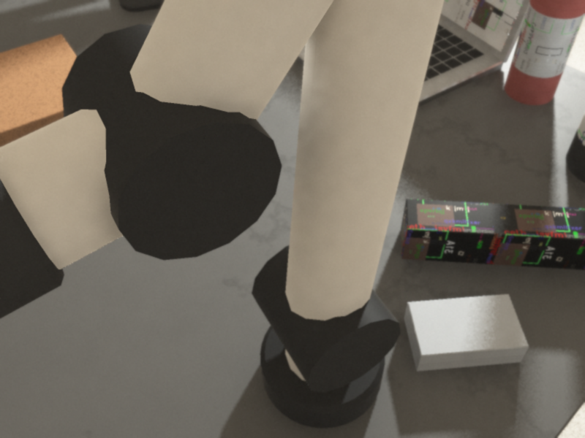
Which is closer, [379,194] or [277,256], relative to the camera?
[379,194]

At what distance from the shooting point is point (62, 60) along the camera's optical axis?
2.527ft

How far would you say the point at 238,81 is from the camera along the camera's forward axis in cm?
24.2

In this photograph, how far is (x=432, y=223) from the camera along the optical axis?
559mm

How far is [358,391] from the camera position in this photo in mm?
464

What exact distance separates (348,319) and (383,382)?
13.6 cm

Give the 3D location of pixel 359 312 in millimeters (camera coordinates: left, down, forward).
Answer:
(-44, 61, 400)

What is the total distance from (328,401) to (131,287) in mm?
223

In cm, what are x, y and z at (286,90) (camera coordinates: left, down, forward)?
(0.8, -16.0, 76.6)

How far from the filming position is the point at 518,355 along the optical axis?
0.51 m

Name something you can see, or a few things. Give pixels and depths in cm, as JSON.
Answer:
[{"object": "block", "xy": [464, 332], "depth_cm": 50.5}]

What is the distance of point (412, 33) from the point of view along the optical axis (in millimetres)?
254

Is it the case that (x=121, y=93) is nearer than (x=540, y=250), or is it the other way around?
(x=121, y=93)

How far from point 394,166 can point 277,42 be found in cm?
10.5

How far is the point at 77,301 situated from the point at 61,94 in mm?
285

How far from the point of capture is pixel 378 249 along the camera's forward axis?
368mm

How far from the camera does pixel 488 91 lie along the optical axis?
758 millimetres

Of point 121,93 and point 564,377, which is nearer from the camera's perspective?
point 121,93
